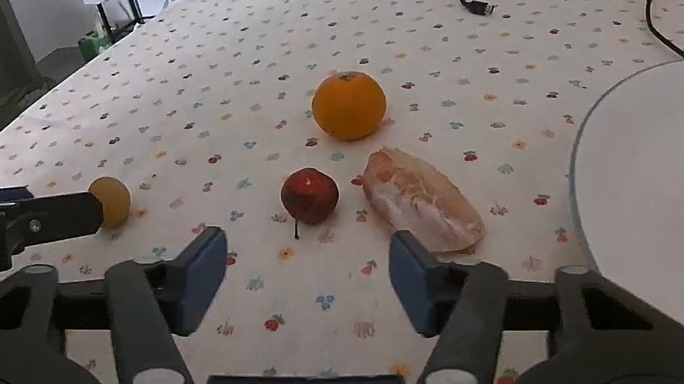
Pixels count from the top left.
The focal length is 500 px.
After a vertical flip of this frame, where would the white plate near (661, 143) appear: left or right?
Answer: Right
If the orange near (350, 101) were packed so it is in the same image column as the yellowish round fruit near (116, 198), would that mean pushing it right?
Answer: No
